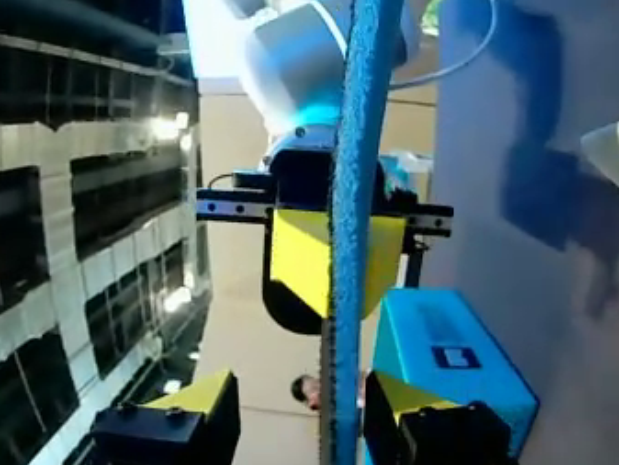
the spot at pixel [412, 173] vs the spot at pixel [506, 328] depth delta: 1.20 metres.
the spot at pixel [136, 385] vs the spot at pixel [528, 103] depth delta: 5.30 metres.
the spot at pixel [21, 210] vs the spot at pixel [399, 116] depth delta: 1.34 metres.
the spot at pixel [434, 34] distance from viewpoint: 1.56 metres.
